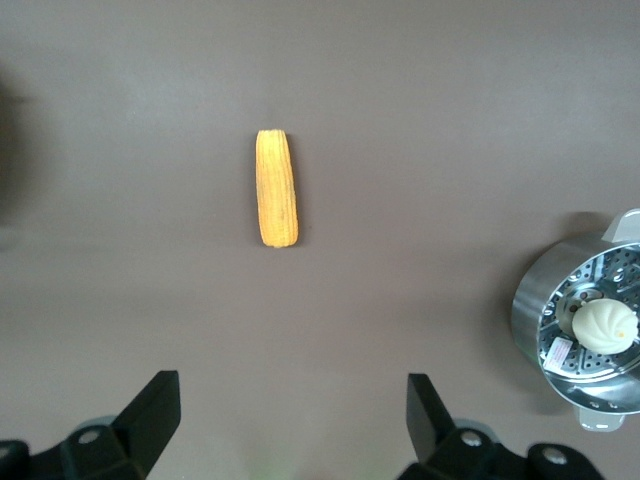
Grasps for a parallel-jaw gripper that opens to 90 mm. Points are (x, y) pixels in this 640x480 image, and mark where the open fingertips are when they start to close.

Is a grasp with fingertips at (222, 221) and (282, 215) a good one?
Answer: No

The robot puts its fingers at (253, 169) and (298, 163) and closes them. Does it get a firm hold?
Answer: Yes

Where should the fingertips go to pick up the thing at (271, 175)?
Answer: [[252, 191], [303, 187]]

